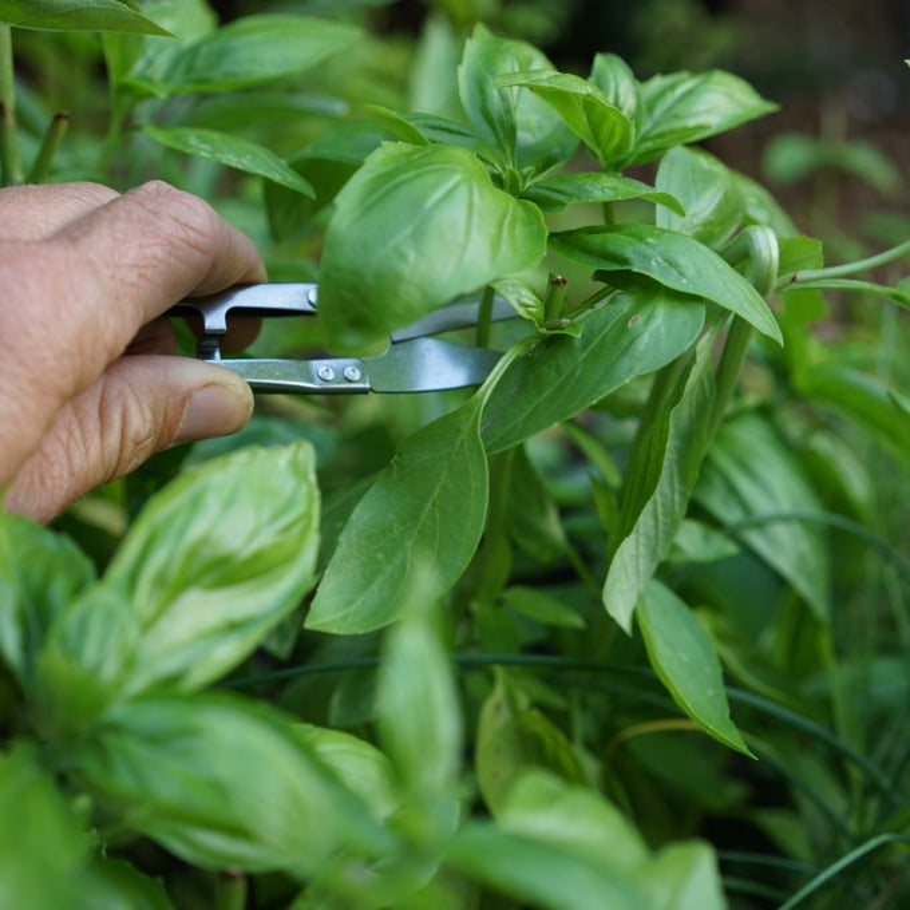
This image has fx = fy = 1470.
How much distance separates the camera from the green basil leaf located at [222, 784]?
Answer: Somewhere near 26.8 centimetres.
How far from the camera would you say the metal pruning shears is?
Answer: Somewhere near 41.2 centimetres.
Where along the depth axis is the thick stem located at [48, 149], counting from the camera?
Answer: I'd estimate 43.3 centimetres.
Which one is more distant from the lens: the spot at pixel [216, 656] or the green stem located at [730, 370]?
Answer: My answer is the green stem located at [730, 370].
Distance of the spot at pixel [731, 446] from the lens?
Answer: Looks like 51.2 centimetres.
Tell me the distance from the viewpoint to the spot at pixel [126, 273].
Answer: Roughly 36.1 centimetres.
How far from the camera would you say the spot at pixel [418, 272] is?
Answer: That's 32.3 centimetres.
